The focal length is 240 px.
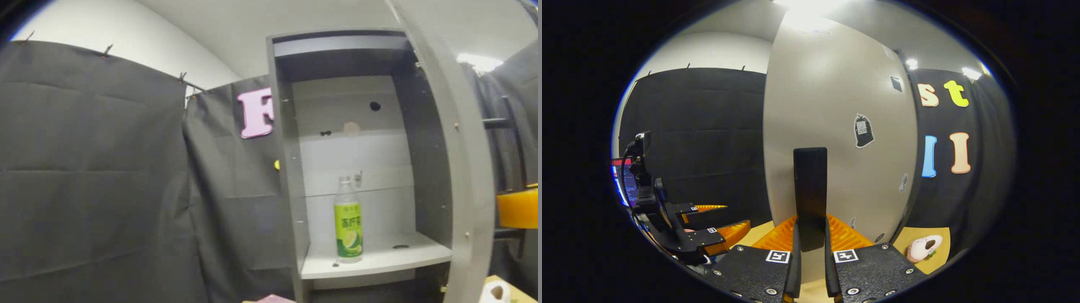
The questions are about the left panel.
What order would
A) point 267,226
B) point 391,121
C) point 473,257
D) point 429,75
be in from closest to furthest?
point 473,257 → point 429,75 → point 391,121 → point 267,226

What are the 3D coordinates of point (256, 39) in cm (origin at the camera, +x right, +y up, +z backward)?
(-17.8, 157.5, -254.4)

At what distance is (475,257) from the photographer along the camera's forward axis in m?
0.258

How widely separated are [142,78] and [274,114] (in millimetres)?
1048

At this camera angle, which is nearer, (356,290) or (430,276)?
(430,276)

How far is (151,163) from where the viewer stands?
1.066m

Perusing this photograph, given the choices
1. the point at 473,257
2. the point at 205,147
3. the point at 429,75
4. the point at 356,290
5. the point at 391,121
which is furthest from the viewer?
the point at 205,147

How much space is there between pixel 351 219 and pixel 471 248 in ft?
0.938

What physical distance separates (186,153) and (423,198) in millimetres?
1193

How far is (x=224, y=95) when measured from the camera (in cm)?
141.2

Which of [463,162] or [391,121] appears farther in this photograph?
[391,121]

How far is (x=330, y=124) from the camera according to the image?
784 mm

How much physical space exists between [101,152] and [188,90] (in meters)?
0.875

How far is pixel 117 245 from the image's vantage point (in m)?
0.748

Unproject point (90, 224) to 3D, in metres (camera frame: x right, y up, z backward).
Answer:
(-0.723, -0.275, -0.674)

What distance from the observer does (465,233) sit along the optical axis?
30.9 centimetres

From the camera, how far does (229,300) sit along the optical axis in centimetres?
97.6

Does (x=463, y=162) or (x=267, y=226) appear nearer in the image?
(x=463, y=162)

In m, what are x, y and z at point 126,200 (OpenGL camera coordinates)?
(-0.640, -0.212, -0.868)

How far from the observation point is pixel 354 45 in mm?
533

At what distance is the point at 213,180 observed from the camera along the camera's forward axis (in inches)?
46.55

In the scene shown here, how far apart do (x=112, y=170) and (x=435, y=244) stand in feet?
4.015

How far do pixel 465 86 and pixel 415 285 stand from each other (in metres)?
0.707
